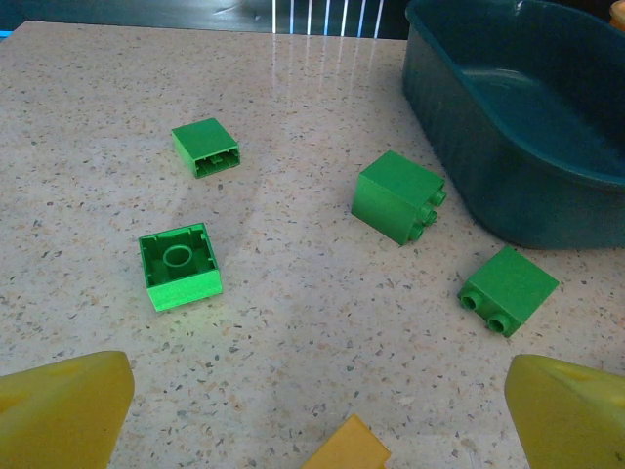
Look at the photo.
Would shifting the upturned green brick at [179, 264] a little to the right in the picture bring it closer to the small green plastic bricks at [395, 195] there? -> yes
With pixel x growing to the right, is the x of the upturned green brick at [179, 264] minus the x of the small green plastic bricks at [395, 195] negative or positive? -> negative
Sweeping sideways from the photo's centre, which direction gets you to the rounded dark teal plastic bin at [488, 127] before you hit the edge, left or right? -> right
